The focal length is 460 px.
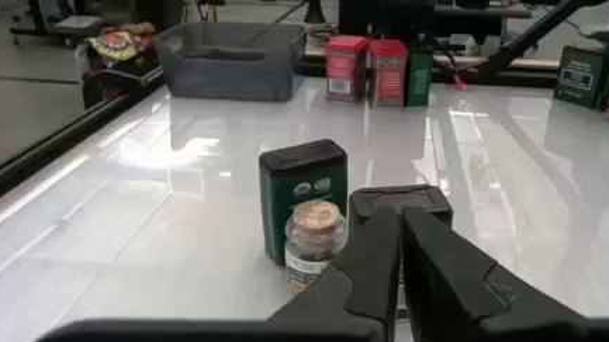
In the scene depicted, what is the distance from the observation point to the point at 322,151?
0.33 meters

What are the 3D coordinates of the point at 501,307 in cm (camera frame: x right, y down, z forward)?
(2.6, 1.8, 5.9)

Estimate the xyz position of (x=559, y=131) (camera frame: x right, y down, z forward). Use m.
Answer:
(0.321, -0.049, 0.540)

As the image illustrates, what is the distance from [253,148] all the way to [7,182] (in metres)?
0.23

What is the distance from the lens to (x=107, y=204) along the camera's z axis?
426 millimetres

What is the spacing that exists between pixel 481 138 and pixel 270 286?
333 millimetres

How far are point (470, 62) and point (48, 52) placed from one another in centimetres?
405.1

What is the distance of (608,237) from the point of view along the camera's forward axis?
35.6 cm

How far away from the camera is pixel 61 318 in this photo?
1.023ft

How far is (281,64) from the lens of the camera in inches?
23.76

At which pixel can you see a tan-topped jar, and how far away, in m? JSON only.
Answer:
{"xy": [314, 241], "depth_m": 0.282}

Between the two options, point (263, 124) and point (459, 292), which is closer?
point (459, 292)

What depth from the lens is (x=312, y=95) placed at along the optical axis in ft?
2.16

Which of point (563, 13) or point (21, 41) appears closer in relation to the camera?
point (563, 13)

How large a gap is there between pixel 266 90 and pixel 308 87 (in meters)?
0.08

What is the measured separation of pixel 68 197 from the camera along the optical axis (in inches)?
17.21

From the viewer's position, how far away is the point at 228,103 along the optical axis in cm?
63.5

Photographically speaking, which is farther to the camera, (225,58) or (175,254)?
(225,58)
